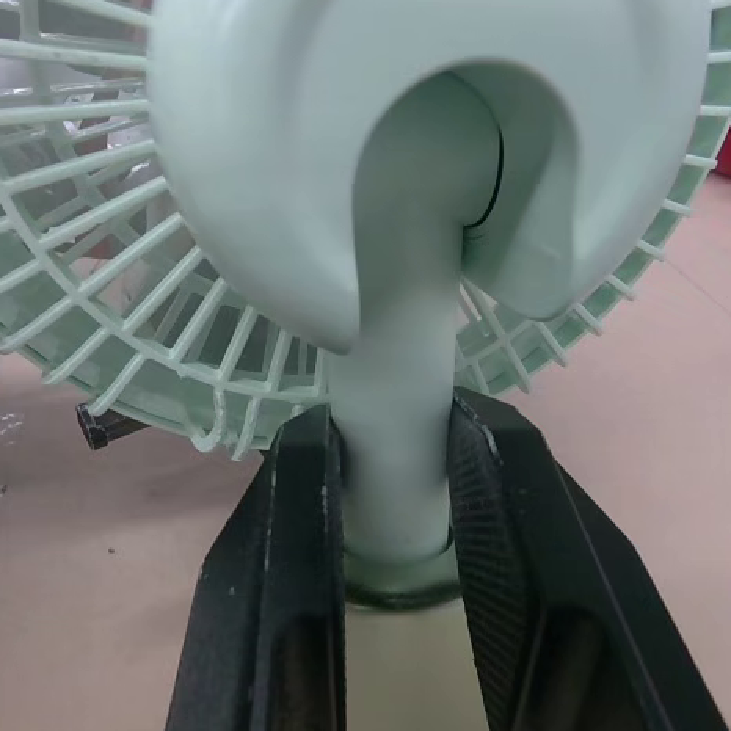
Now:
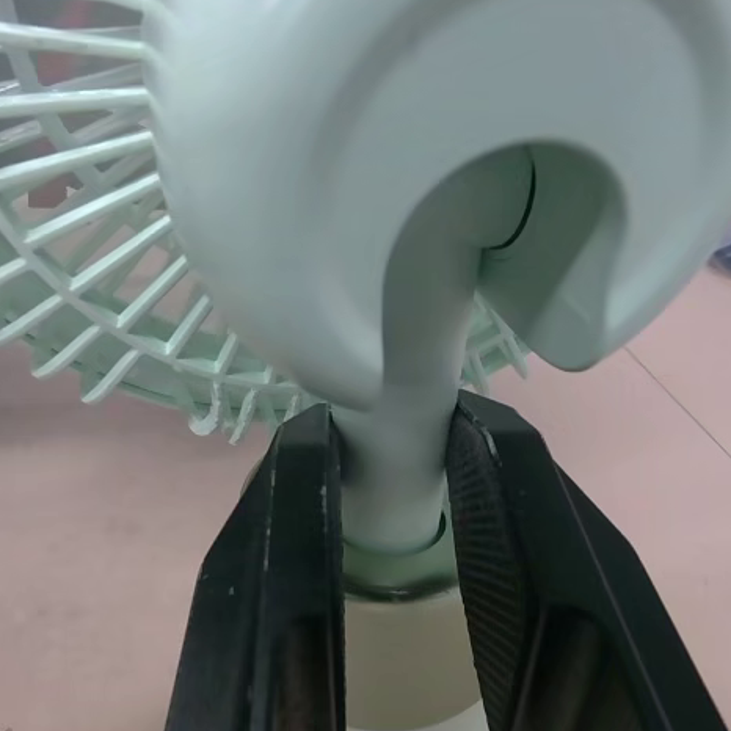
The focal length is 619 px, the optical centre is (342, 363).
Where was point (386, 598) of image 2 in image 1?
moved
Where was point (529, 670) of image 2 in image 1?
on the gripper
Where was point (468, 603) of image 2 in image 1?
on the gripper
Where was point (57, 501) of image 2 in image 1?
hidden
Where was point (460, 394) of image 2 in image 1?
on the gripper
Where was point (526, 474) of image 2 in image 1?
on the gripper
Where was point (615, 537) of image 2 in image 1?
on the gripper
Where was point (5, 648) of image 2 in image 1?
out of view
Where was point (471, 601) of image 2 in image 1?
on the gripper
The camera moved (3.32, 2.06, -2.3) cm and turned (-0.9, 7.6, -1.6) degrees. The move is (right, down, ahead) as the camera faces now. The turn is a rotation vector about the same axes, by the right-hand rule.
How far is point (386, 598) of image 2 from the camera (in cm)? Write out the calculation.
Same point in image 1: it moved, so can't triangulate
Depth by eye ~ 9.6 cm
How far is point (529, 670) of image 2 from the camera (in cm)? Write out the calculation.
Same point in image 1: it moves with the camera, so can't triangulate
Depth by eye ~ 6.2 cm
